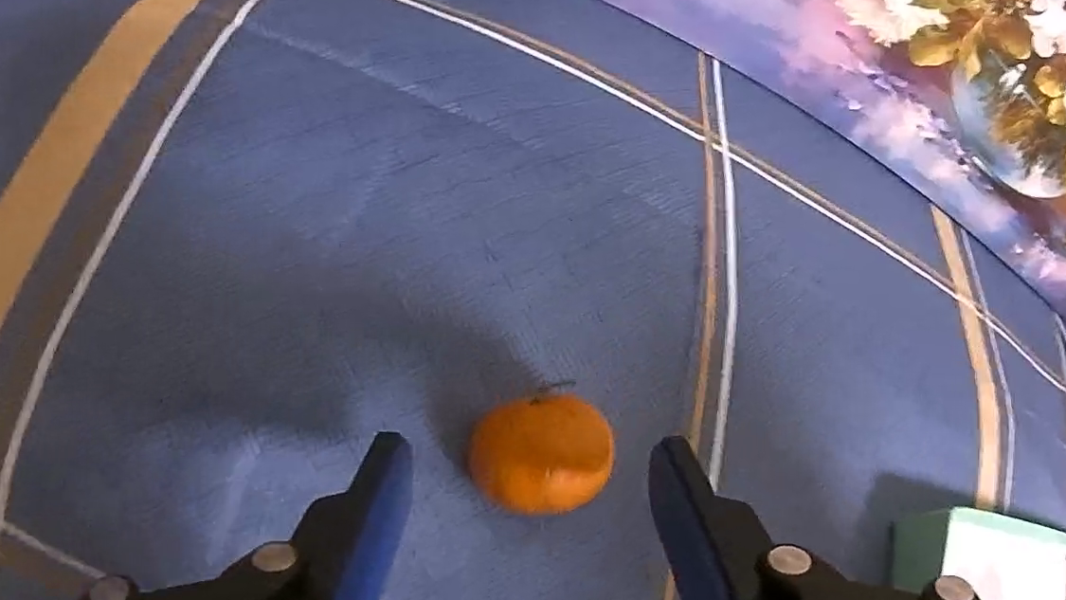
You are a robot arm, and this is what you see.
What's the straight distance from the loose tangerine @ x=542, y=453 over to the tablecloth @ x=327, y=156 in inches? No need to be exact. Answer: 4
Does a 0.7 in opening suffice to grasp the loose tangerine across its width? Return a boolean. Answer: False
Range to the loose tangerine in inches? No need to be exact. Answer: 5
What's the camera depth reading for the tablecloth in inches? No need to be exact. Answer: 7
